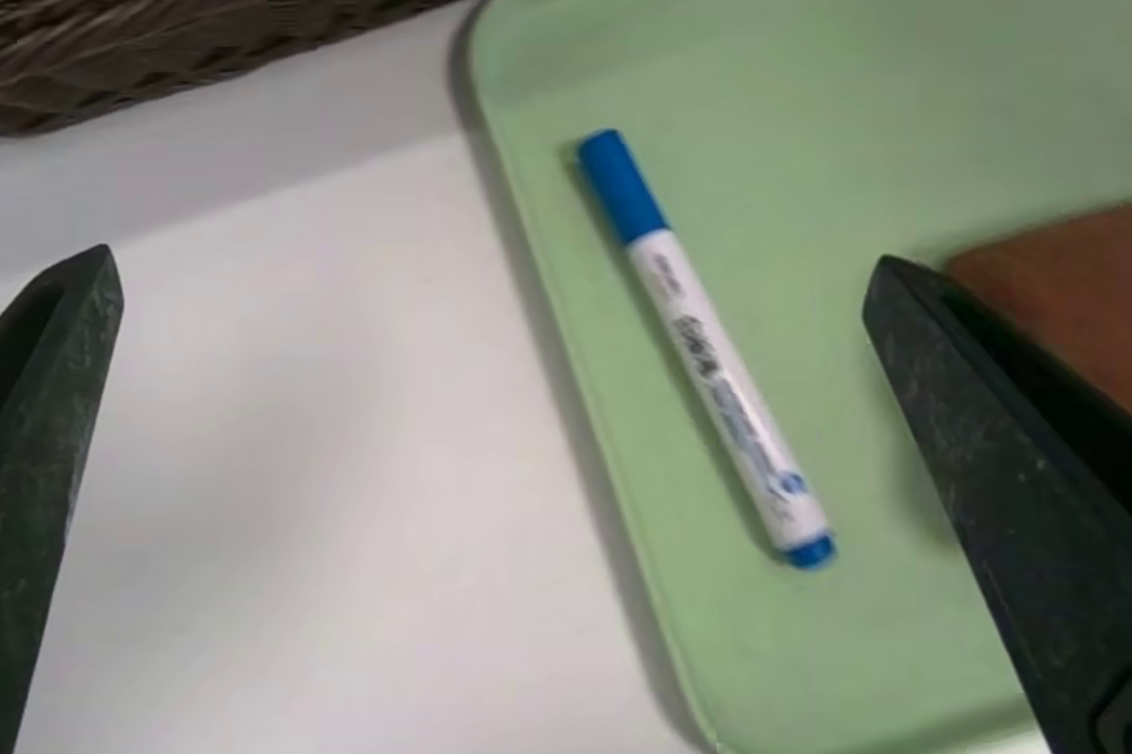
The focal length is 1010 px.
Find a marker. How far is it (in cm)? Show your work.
Location: (767, 467)
Edges: (596, 133), (818, 565)
Size in pixels = sqrt((818 - 596)**2 + (565 - 133)**2) = 486 px
Real size ~ 14.4 cm
Depth = focal length * real size / size in pixels = 1010 * 14.4 / 486 = 29.9 cm
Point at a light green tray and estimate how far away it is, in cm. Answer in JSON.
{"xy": [1073, 19], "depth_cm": 33.1}
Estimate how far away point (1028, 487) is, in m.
0.089
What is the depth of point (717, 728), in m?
0.284
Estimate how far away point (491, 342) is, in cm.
32.4
